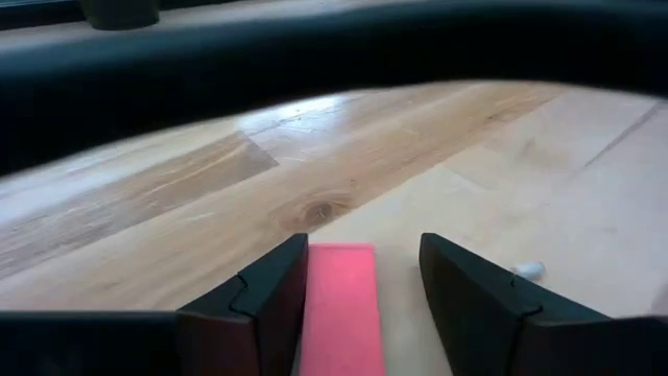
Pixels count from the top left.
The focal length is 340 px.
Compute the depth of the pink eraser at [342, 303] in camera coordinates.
The depth is 3.4 inches.

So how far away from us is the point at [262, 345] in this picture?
2.4 inches from the camera.

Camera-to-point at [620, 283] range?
4.0 inches from the camera.

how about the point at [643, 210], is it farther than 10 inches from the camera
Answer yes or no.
no

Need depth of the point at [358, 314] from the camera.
It's roughly 3.3 inches from the lens.

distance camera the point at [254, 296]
It's 2.6 inches away.

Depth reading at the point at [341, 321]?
Close to 3.3 inches.

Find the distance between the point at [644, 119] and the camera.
Close to 6.9 inches.

